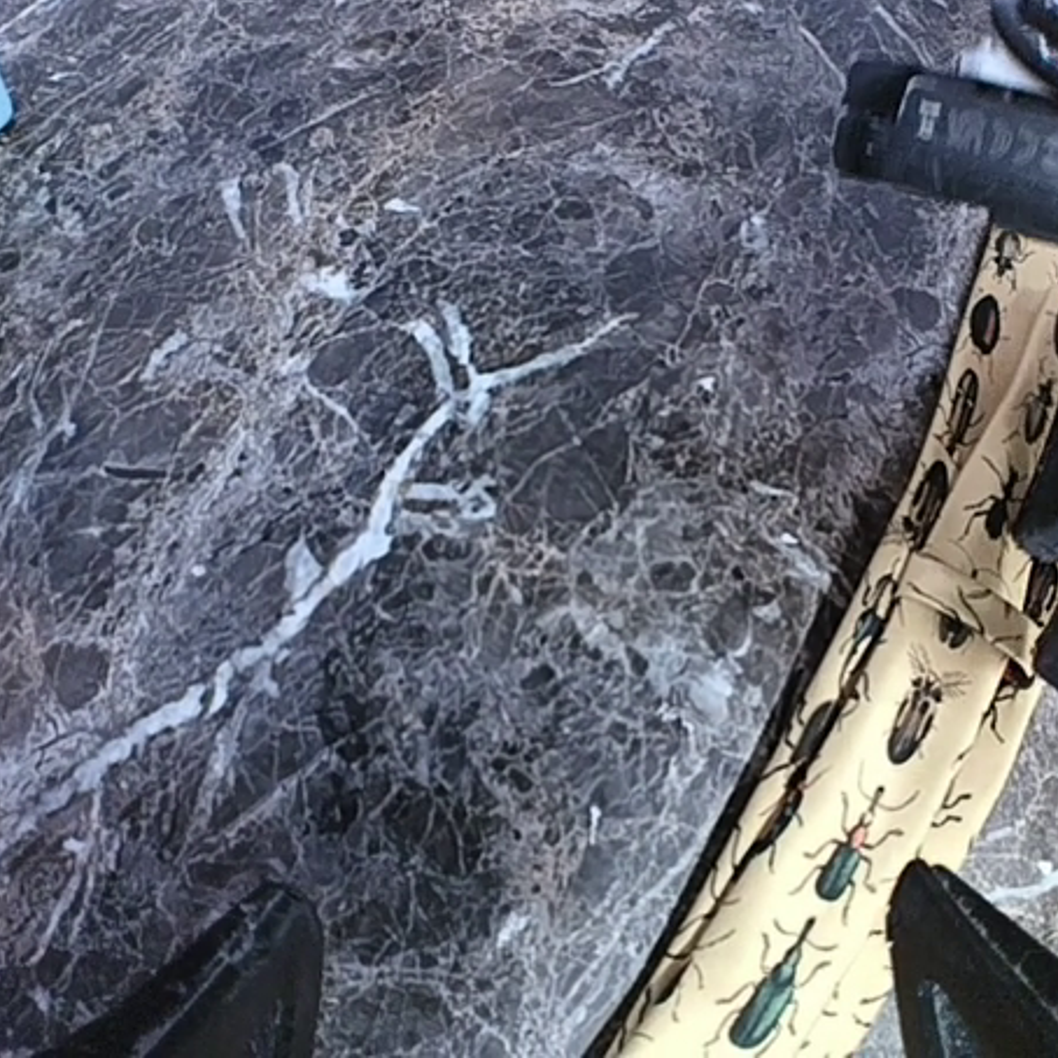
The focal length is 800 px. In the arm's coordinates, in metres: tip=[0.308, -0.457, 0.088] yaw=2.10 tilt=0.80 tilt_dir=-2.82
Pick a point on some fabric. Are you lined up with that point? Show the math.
Fabric: pixel (884, 772)
Spot straight below the gripper: (540, 871)
Gap right in the image ≈ 0.077 m
Gap up in the image ≈ 0.019 m
Image right, in the arm's axes = (cos(yaw), sin(yaw)) = (cos(2.10), sin(2.10)) = (-0.505, 0.863)
Image up, in the arm's axes = (-sin(yaw), cos(yaw)) = (-0.863, -0.505)
Move = gap right × image right + gap up × image up = 0.077 × (-0.505, 0.863) + 0.019 × (-0.863, -0.505) = (-0.055, 0.057) m
Target = tip + move = (0.308, -0.457) + (-0.055, 0.057) = (0.253, -0.400) m
Length of the move = √((-0.055)² + 0.057²) = 0.079 m
Lined up (within 0.02 m)? 0.079 ≥ 0.02, so no
